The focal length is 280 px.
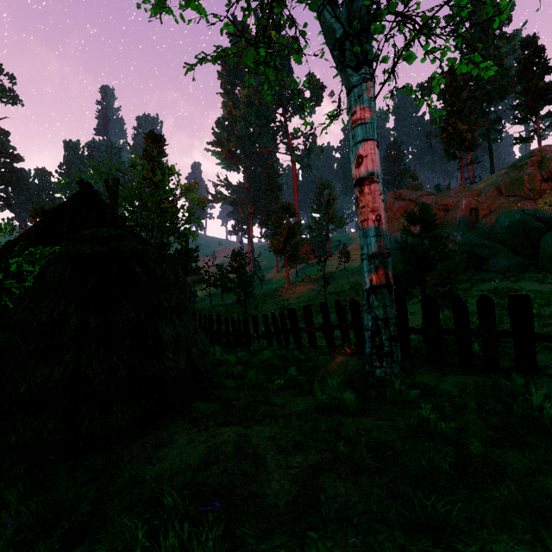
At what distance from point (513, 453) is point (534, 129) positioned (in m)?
49.3

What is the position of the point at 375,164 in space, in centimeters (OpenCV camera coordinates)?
(184, -207, 511)

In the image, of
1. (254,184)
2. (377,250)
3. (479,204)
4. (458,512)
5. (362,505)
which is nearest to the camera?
(458,512)

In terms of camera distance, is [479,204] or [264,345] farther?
[479,204]

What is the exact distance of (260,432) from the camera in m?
3.20

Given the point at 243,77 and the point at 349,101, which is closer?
the point at 349,101

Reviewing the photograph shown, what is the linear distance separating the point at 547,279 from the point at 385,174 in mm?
57694

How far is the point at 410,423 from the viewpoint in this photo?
10.3 ft

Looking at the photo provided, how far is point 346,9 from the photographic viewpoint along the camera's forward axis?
536 centimetres

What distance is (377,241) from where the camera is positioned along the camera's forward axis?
5117 mm

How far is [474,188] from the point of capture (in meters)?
34.4

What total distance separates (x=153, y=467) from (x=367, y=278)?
4306 mm

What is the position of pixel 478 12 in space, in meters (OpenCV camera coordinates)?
(33.27, -43.35, 45.41)

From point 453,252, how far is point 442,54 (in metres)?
6.28

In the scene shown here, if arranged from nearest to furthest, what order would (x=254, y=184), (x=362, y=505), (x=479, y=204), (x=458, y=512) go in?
(x=458, y=512) < (x=362, y=505) < (x=479, y=204) < (x=254, y=184)

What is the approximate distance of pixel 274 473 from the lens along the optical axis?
8.32ft

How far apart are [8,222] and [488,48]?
69412 millimetres

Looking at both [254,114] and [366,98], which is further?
[254,114]

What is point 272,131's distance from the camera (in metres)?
69.6

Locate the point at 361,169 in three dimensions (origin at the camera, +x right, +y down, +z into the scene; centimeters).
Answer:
(160, -199, 515)

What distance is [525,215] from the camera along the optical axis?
20984 millimetres

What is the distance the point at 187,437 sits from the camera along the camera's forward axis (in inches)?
129

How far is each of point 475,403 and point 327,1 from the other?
23.2 feet
